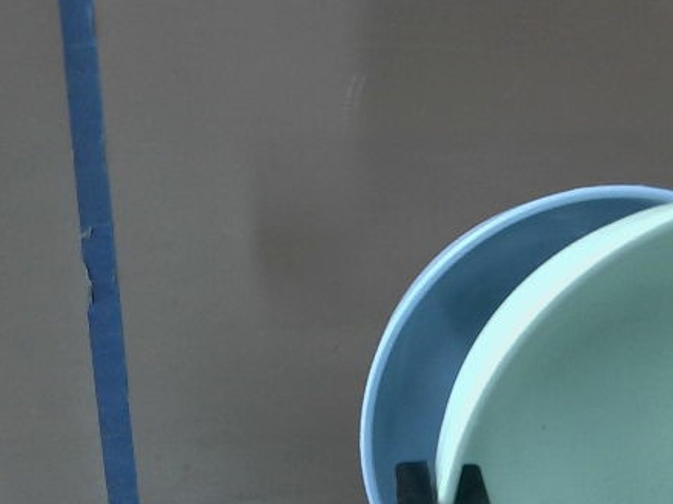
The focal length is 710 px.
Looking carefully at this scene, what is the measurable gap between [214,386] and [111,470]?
45 millimetres

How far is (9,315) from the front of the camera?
23.3 cm

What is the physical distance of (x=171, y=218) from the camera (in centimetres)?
23.0

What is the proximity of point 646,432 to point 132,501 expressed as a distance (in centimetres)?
16.8

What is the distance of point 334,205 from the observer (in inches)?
9.14

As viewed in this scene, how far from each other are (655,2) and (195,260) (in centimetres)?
17.2

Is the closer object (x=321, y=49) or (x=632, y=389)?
(x=632, y=389)

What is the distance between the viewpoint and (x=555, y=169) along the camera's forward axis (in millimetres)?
234

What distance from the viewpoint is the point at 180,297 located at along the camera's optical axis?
23.5cm

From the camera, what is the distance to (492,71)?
0.747ft

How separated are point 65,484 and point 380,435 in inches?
4.47

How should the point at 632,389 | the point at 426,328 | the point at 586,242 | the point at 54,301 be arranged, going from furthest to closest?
the point at 54,301 → the point at 426,328 → the point at 632,389 → the point at 586,242

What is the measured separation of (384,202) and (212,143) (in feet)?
0.19

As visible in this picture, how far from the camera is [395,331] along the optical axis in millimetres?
209

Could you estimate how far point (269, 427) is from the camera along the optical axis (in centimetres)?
24.5

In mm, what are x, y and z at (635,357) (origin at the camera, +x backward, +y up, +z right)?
(-184, -28, 79)

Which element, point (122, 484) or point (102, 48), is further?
point (122, 484)

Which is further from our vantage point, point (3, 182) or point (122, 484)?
point (122, 484)

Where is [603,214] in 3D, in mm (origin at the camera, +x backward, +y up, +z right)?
(-205, 11, 78)

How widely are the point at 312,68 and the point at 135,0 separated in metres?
0.06

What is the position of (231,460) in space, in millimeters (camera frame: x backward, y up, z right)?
(-246, -71, -36)

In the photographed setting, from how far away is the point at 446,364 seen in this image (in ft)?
0.71

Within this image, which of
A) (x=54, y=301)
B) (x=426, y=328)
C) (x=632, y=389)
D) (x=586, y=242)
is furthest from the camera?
(x=54, y=301)
